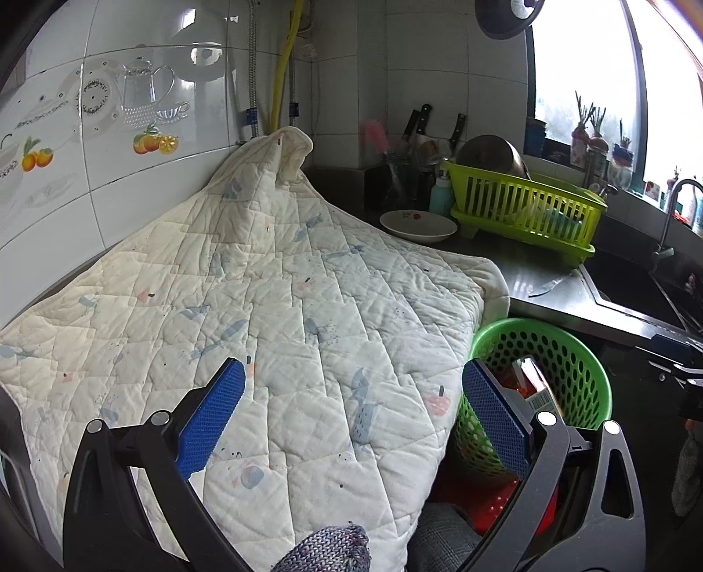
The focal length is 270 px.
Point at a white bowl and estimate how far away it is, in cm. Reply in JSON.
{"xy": [423, 227], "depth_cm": 65.9}
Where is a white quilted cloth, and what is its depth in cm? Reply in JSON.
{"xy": [352, 326], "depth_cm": 35.0}
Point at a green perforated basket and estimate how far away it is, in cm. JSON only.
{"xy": [577, 378], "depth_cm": 33.7}
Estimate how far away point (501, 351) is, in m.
0.43
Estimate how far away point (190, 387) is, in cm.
25.4
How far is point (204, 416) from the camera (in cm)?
7.4
